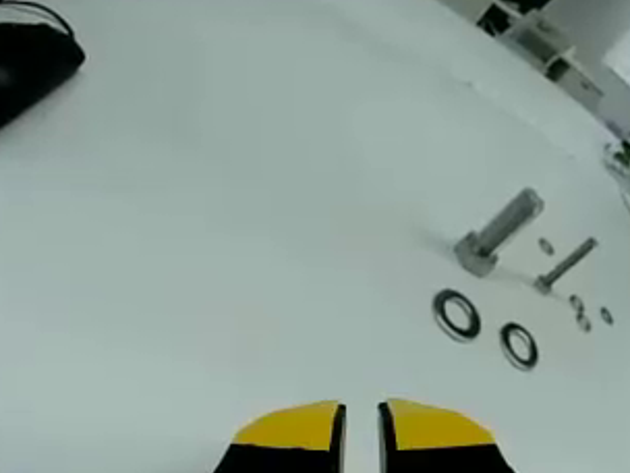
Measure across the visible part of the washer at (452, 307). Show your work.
Actual span ≈ 3.4 cm
Edge pixels: (442, 290), (471, 339)
Span in the image = sqrt((471 - 442)^2 + (339 - 290)^2) = 57 px
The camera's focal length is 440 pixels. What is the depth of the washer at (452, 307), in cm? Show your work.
Depth = focal length * actual span / span in the image = 440 * 3.4 / 57 = 26.2 cm
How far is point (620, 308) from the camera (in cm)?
39.7
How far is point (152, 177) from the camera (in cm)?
20.4
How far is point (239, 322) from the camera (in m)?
0.179
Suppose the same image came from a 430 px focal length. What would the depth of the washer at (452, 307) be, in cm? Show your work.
Depth = focal length * actual span / span in the image = 430 * 3.4 / 57 = 25.6 cm
